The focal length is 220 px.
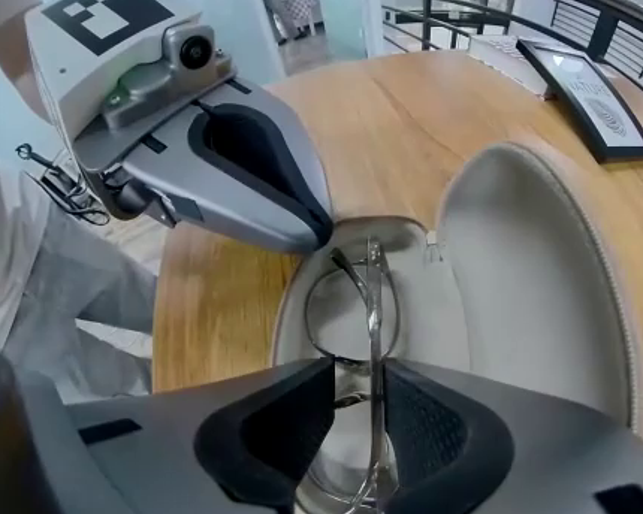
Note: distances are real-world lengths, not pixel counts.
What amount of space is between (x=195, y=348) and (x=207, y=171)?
0.417 feet

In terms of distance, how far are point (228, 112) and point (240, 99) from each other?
0.58 inches

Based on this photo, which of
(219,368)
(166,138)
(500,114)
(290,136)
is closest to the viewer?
(166,138)

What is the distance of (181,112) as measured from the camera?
0.102 meters

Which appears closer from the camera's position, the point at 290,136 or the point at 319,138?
the point at 290,136

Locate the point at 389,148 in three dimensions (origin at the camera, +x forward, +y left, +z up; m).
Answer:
(0.191, -0.061, 0.102)

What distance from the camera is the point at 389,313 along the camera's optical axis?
0.410ft

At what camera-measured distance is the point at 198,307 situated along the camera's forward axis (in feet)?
0.558

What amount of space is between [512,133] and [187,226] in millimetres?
344

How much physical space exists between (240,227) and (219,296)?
0.285 feet

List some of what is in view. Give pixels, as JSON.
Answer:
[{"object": "open glasses case", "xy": [531, 265]}]

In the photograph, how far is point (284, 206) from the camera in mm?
109

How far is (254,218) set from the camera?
103 mm

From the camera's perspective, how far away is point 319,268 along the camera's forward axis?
143 mm

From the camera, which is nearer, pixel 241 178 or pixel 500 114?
pixel 241 178

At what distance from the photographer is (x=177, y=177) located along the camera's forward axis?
0.311ft

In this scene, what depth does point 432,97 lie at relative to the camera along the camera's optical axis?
214 millimetres

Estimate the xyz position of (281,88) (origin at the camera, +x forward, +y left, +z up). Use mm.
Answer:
(306, 71, 260)
